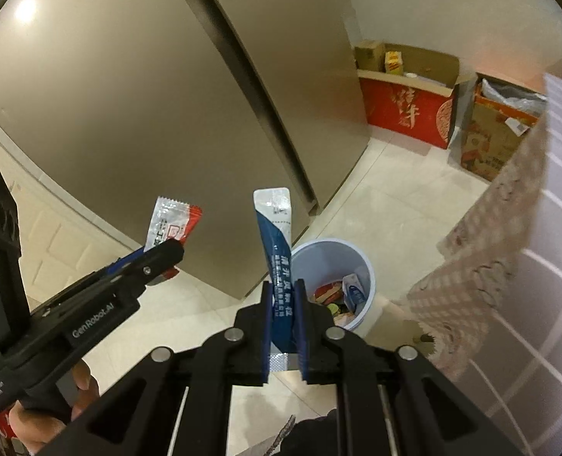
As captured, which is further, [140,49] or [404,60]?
[404,60]

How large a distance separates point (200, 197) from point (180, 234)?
1.230 feet

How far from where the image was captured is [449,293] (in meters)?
0.207

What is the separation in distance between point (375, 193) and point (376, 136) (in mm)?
356

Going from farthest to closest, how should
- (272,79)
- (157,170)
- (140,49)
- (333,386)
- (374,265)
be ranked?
(374,265) > (333,386) > (272,79) > (157,170) > (140,49)

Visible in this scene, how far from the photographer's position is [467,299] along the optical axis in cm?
17.0

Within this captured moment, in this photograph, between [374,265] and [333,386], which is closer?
[333,386]

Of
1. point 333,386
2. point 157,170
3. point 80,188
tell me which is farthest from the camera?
point 333,386

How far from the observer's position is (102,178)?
0.341 meters

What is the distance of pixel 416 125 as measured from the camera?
0.886 m

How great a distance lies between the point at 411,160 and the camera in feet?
3.006

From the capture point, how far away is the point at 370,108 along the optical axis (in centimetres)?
98.9

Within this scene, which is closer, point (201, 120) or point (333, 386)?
point (201, 120)

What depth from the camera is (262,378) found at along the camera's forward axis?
0.062 metres

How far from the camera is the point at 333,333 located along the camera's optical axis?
7.6cm

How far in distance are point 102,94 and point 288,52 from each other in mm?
449

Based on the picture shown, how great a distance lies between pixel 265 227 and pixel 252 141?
1.550 feet

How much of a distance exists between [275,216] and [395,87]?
1000 millimetres

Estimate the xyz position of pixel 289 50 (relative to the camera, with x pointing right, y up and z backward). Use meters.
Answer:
(0.022, 0.456, -0.483)

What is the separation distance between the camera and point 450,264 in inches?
8.38

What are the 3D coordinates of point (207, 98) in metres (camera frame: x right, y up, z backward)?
(-0.150, 0.268, -0.419)

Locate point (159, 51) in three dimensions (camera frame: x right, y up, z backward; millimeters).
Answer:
(-218, 320, -295)

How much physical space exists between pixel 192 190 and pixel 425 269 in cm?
75.5
